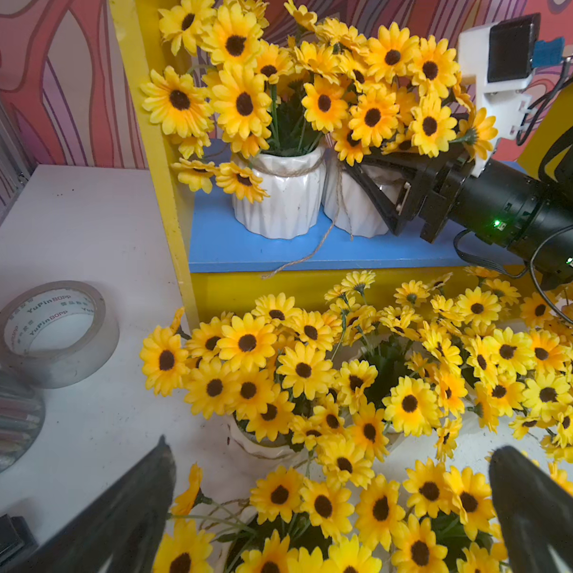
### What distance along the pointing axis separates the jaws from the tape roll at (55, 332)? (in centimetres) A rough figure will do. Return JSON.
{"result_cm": 24}

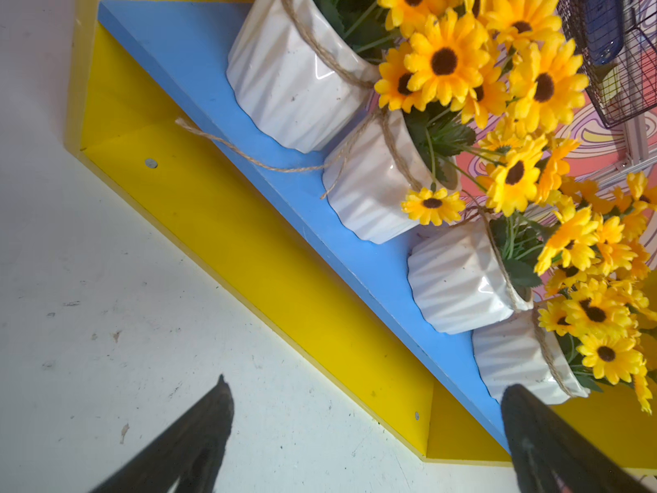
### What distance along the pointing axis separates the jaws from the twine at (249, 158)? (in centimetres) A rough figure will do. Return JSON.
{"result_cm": 11}

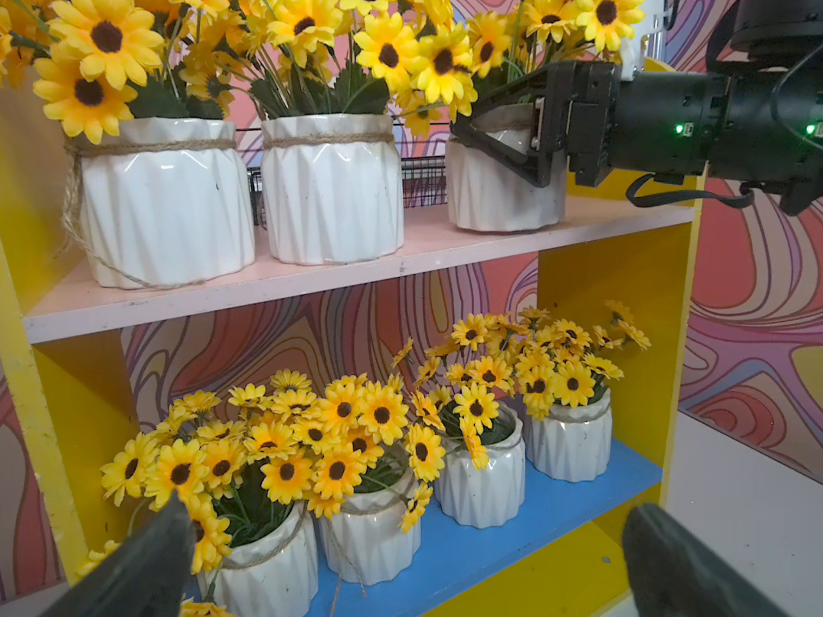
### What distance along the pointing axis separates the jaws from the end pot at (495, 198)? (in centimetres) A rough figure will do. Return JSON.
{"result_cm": 24}

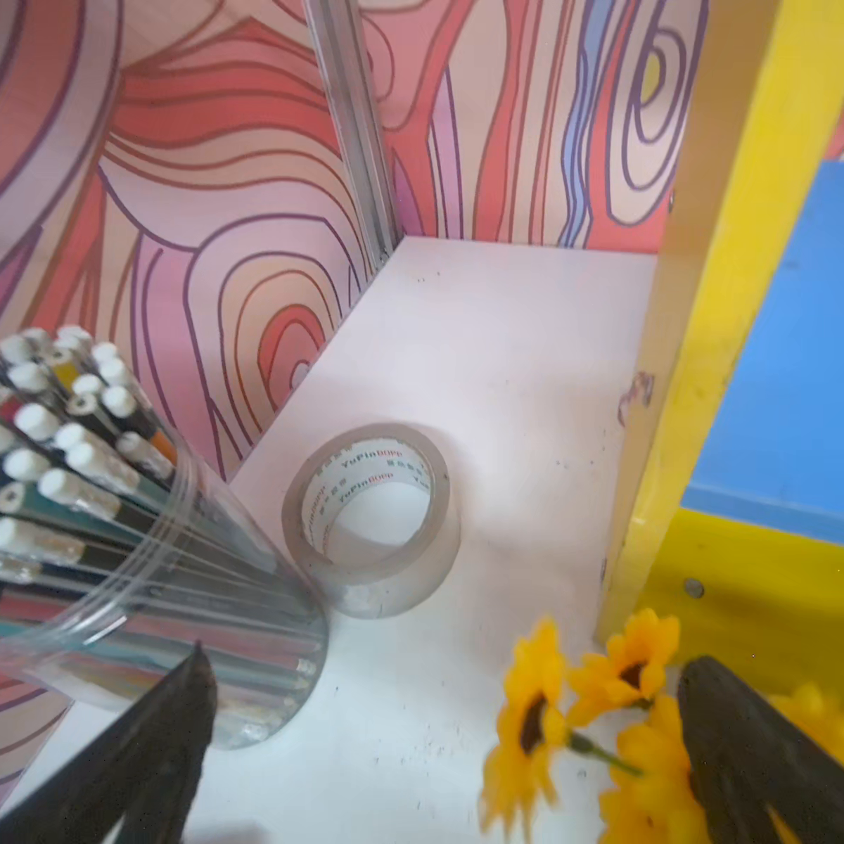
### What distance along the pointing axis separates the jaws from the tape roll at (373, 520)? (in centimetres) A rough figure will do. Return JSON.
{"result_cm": 18}

